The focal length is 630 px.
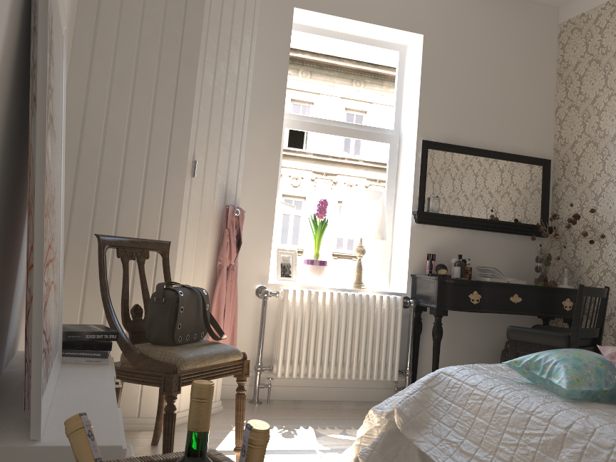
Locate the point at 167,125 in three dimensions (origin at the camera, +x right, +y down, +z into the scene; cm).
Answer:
(-70, -52, 309)

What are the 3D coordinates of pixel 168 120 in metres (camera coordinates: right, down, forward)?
(-0.69, -0.55, 3.09)

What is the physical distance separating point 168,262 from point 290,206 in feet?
4.59

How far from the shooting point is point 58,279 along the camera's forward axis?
6.78ft

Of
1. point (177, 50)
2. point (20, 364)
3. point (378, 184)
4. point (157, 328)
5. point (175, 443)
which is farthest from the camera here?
point (378, 184)

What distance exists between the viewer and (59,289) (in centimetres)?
210

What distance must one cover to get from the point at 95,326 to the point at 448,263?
8.63ft

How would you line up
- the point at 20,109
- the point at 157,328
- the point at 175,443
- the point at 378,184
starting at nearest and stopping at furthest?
1. the point at 20,109
2. the point at 157,328
3. the point at 175,443
4. the point at 378,184

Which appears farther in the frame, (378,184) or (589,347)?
(378,184)

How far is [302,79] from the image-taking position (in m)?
4.31

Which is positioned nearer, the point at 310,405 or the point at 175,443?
the point at 175,443

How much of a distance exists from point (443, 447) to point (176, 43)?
7.25ft

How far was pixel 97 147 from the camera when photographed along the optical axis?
2986mm

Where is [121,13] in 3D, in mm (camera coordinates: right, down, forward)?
(-922, -1072, 3026)

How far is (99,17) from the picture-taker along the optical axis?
299 centimetres

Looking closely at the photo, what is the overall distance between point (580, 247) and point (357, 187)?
1559 mm

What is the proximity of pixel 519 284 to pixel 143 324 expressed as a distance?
244cm

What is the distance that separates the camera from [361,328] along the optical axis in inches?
157

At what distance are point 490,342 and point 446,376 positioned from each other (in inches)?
82.7

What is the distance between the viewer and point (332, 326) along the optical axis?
3921 mm

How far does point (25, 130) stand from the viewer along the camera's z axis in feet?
5.63

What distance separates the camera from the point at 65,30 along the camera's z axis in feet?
7.03

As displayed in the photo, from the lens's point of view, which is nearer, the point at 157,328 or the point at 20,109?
the point at 20,109
